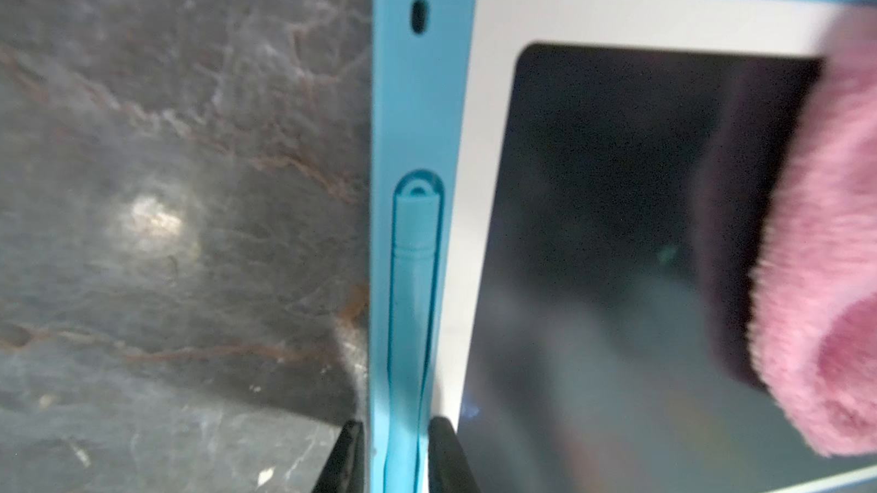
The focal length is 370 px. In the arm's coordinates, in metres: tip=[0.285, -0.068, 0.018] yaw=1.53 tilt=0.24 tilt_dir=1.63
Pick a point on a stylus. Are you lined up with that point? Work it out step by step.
Stylus: at (416, 198)
Going straight down, the gripper lands at: (391, 438)
Gap right in the image ≈ 0.007 m
Gap up in the image ≈ 0.061 m
Image right, in the arm's axes = (cos(yaw), sin(yaw)) = (cos(1.53), sin(1.53)) = (0.041, 0.999)
Image up, in the arm's axes = (-sin(yaw), cos(yaw)) = (-0.999, 0.041)
Move = gap right × image right + gap up × image up = 0.007 × (0.041, 0.999) + 0.061 × (-0.999, 0.041) = (-0.061, 0.009) m
Target = tip + move = (0.285, -0.068) + (-0.061, 0.009) = (0.224, -0.059) m
Distance to move = √((-0.061)² + 0.009²) = 0.062 m
Lined up (within 0.02 m)? 0.062 ≥ 0.02, so no
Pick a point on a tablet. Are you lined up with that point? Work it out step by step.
Tablet: at (559, 73)
Going straight down, the gripper lands at: (391, 438)
Gap right in the image ≈ 0.032 m
Gap up in the image ≈ 0.083 m
Image right, in the arm's axes = (cos(yaw), sin(yaw)) = (cos(1.53), sin(1.53)) = (0.041, 0.999)
Image up, in the arm's axes = (-sin(yaw), cos(yaw)) = (-0.999, 0.041)
Move = gap right × image right + gap up × image up = 0.032 × (0.041, 0.999) + 0.083 × (-0.999, 0.041) = (-0.082, 0.035) m
Target = tip + move = (0.285, -0.068) + (-0.082, 0.035) = (0.203, -0.033) m
Distance to move = √((-0.082)² + 0.035²) = 0.089 m
Lined up (within 0.02 m)? 0.089 ≥ 0.02, so no
